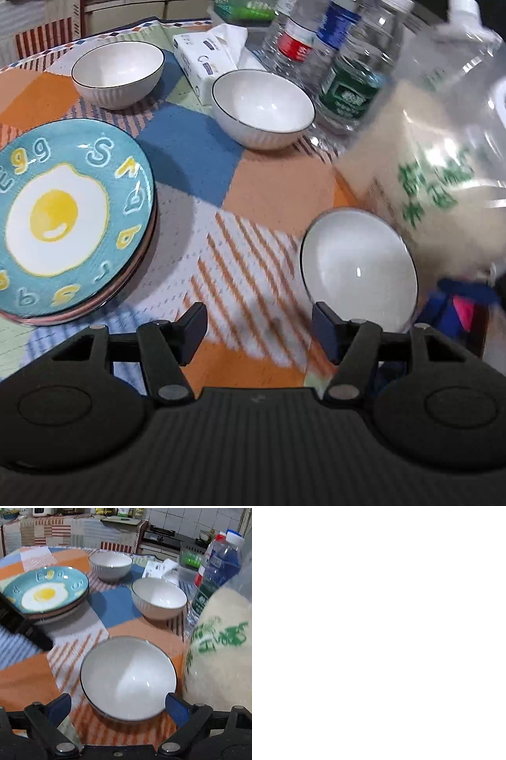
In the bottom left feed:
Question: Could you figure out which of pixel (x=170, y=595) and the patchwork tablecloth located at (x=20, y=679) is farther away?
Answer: pixel (x=170, y=595)

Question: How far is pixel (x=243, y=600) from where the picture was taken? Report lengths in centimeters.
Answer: 20.3 centimeters

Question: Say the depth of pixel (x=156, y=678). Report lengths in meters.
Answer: 0.255 meters

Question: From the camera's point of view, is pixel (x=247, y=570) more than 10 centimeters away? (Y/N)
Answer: Y

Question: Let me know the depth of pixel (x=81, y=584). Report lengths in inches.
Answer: 15.3 inches

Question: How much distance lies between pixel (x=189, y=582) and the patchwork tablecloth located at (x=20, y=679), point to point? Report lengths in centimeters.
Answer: 54.2 centimeters

